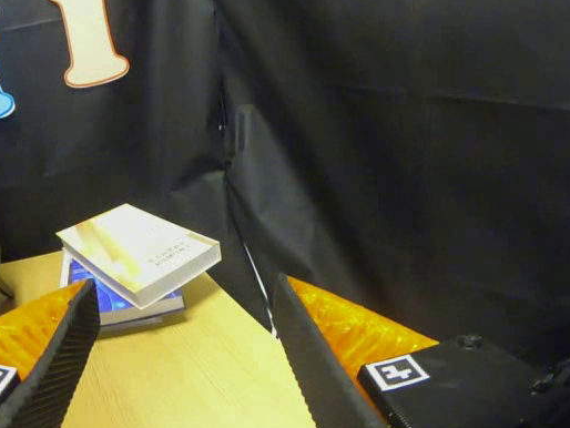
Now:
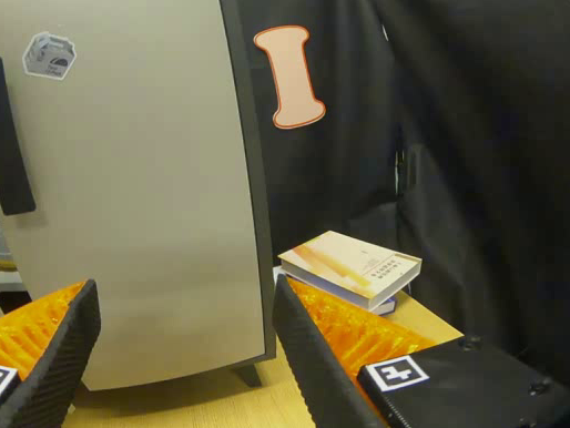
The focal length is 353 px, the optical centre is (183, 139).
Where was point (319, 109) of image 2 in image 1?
[121, 65]
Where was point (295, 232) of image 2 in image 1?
[101, 207]
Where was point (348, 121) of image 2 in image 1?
[163, 79]
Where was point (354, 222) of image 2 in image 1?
[176, 194]
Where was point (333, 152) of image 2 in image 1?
[147, 115]
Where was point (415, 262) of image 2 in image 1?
[210, 244]
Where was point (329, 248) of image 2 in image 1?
[113, 226]
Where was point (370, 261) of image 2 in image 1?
[154, 242]
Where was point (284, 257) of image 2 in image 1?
[63, 236]
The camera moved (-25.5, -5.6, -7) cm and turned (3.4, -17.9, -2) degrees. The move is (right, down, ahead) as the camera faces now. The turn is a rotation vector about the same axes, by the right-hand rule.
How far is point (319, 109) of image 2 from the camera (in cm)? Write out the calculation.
Same point in image 1: (121, 65)
Lens distortion: too large to triangulate
Estimated depth ~ 91.3 cm
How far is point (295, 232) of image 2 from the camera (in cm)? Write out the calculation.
Same point in image 1: (101, 207)
Lens distortion: too large to triangulate
Estimated depth ~ 91.5 cm
